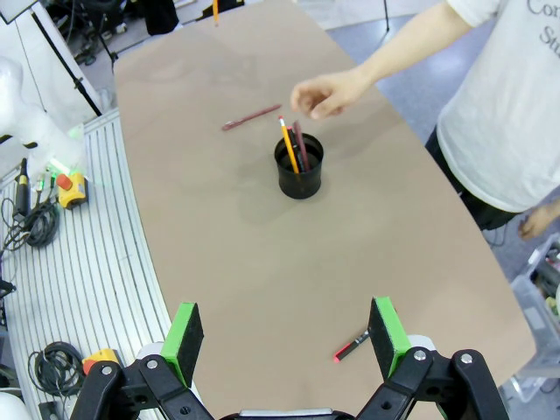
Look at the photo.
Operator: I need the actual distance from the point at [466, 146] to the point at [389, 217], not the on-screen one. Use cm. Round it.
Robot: Roughly 30 centimetres.
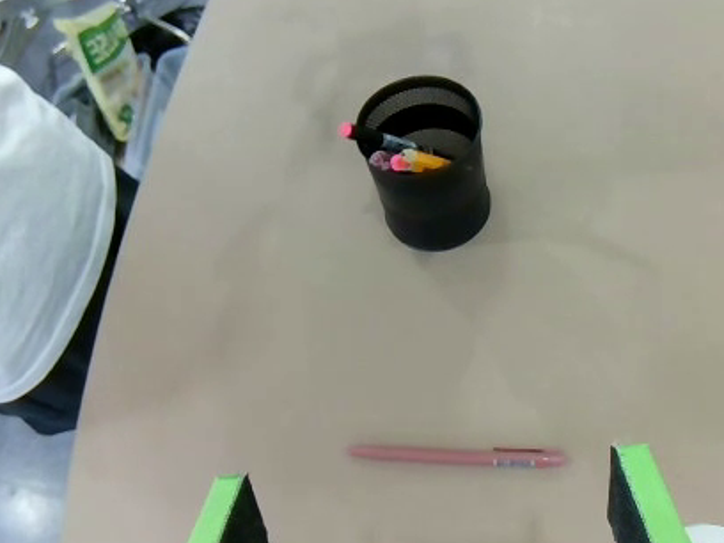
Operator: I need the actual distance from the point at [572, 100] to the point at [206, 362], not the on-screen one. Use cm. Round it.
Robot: Roughly 37 centimetres.
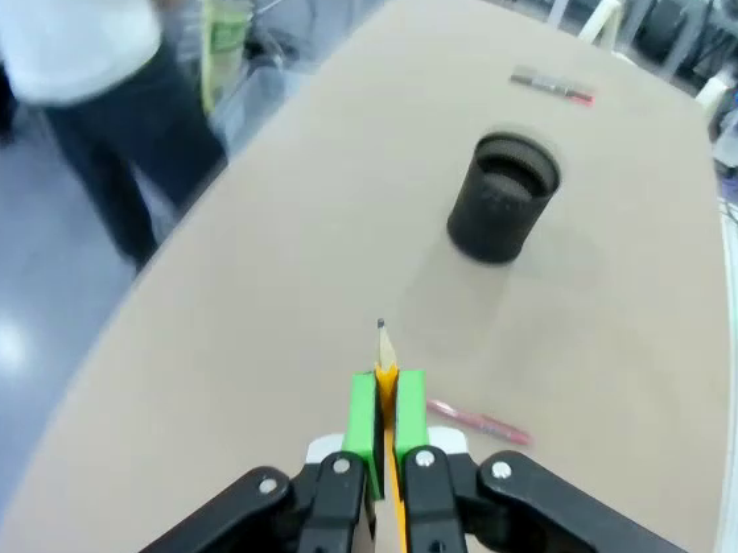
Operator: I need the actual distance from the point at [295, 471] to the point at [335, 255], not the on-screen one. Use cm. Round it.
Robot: Roughly 20 centimetres.
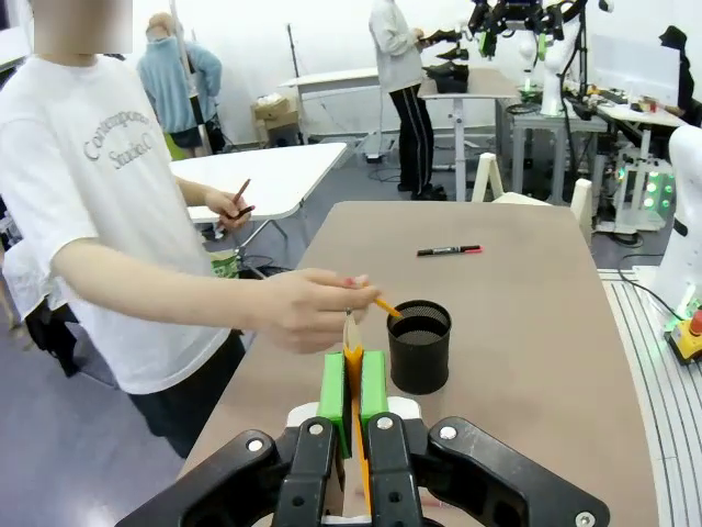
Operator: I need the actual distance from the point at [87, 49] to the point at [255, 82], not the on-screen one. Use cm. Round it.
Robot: Roughly 416 centimetres.
